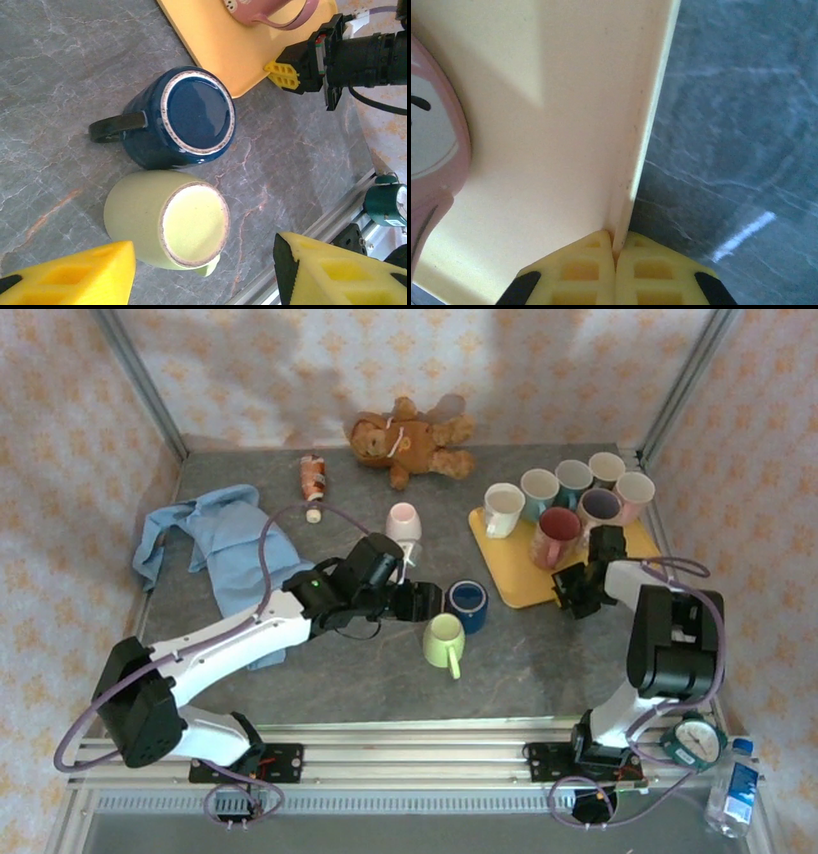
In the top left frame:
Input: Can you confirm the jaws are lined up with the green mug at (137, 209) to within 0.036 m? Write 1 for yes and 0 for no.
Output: 0
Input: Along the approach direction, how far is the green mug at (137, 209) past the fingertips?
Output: Around 7 cm.
